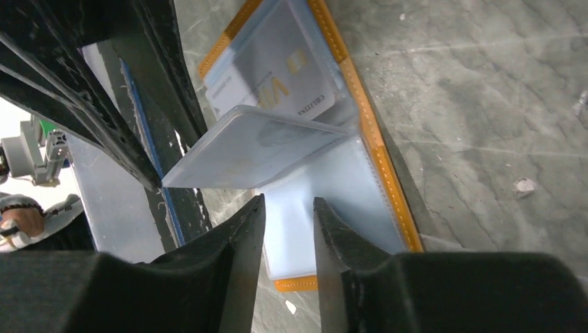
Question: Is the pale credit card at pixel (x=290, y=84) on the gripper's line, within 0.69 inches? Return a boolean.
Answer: false

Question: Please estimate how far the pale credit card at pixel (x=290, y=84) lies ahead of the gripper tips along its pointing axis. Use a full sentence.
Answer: In the pointing direction, the distance still to close between the jaws and the pale credit card at pixel (x=290, y=84) is 1.7 inches.

